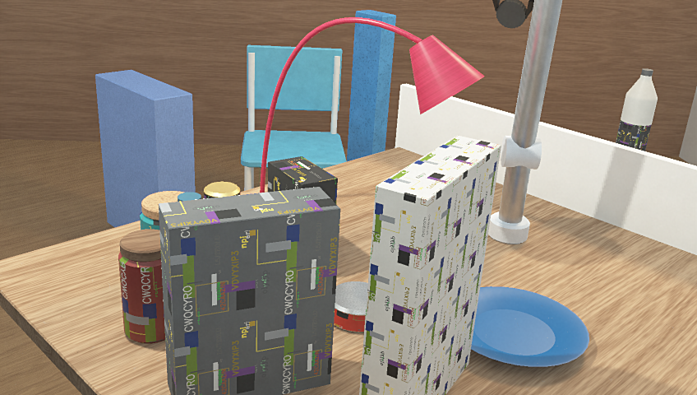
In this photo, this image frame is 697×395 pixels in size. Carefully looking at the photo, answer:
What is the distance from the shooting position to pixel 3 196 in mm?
3529

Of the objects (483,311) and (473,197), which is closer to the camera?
(473,197)

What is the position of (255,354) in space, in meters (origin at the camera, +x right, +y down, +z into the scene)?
(-0.103, 0.173, 0.781)

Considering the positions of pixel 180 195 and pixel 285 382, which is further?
pixel 180 195

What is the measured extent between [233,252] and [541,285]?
566 millimetres

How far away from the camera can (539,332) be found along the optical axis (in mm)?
965

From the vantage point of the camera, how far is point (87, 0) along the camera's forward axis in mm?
4023

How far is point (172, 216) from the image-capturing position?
2.327 ft

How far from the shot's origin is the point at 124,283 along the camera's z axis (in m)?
0.864

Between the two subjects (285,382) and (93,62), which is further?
(93,62)

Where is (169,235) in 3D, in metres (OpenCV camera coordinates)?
(-0.174, 0.037, 0.686)

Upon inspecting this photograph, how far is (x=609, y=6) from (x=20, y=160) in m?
3.589

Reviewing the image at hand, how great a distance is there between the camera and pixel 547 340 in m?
0.948

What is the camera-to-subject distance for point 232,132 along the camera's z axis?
4407 millimetres

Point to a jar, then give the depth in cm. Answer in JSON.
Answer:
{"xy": [142, 286], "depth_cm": 85.6}

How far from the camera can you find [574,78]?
446.6cm

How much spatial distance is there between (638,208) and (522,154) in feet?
0.927

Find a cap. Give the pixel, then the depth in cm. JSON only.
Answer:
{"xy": [511, 13], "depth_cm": 137.4}

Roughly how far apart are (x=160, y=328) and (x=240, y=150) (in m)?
3.528
